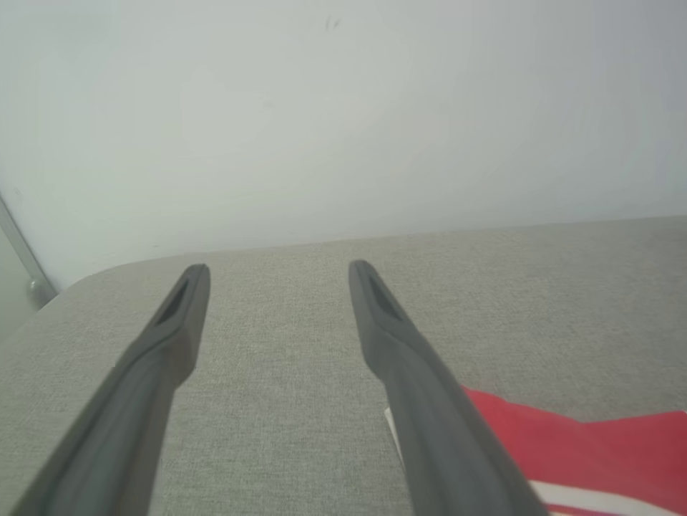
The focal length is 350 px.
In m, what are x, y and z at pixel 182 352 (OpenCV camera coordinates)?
(-0.037, 0.022, 0.077)

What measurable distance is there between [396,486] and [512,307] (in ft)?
0.587

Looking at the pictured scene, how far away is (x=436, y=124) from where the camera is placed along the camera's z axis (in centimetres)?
54.7

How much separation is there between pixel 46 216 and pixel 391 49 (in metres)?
0.709

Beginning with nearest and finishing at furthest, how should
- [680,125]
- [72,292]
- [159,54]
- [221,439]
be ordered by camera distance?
[221,439], [72,292], [159,54], [680,125]

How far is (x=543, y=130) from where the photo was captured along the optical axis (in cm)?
55.7

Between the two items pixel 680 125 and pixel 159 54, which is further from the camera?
pixel 680 125

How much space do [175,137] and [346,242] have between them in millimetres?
350

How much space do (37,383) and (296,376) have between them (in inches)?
9.19

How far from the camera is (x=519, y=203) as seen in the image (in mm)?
616

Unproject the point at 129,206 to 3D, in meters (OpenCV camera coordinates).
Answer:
(-0.401, -0.098, 0.609)

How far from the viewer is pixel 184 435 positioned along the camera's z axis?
0.220 m

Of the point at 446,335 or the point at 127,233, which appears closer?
the point at 446,335

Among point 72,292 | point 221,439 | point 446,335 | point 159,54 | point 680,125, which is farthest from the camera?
point 680,125

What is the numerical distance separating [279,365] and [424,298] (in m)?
0.143

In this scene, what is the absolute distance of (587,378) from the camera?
0.242 meters

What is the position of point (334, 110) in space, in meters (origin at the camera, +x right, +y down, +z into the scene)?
(-0.013, -0.228, 0.532)

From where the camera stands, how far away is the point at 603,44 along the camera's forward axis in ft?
1.637

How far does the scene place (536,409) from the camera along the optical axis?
0.225m

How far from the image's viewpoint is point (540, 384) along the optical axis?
0.241m

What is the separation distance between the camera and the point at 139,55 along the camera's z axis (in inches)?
19.00

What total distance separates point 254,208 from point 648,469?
0.561 m

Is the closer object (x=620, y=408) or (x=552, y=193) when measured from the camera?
(x=620, y=408)
